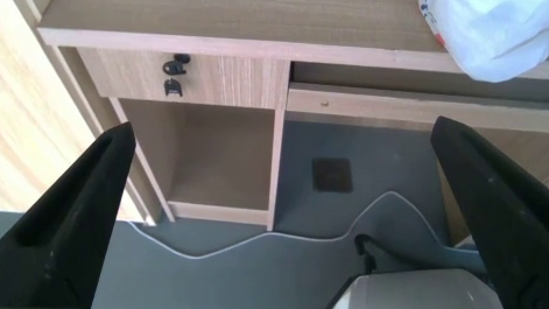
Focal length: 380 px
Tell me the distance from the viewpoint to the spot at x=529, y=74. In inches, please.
The camera is separated from the spot at x=529, y=74 by 18.1 in.

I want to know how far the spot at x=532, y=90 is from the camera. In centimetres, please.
Along the camera's viewing axis, the spot at x=532, y=90 is 54.0 cm out.

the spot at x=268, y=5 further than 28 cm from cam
Yes.

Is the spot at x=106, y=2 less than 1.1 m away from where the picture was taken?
Yes.

